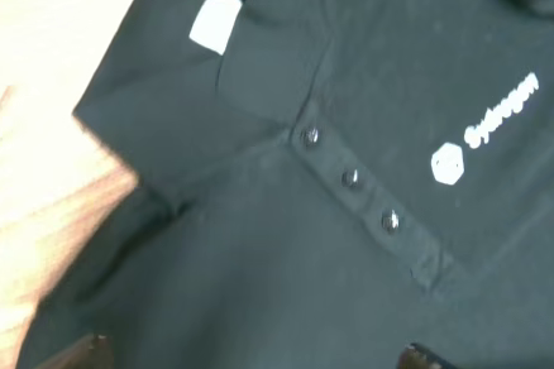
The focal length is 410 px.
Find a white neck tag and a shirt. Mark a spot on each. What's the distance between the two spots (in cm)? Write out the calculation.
White neck tag: at (214, 22), depth ≈ 24.8 cm
Shirt: at (395, 161), depth ≈ 27.1 cm
Difference across the image ≈ 14.2 cm
Depth difference = 27.1 - 24.8 = 2.3 cm
Total distance = √(difference across the image² + depth difference²) = √(14.2² + 2.3²) = 14.4 cm
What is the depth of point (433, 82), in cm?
26.9
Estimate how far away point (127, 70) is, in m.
0.243
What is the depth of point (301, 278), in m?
0.269
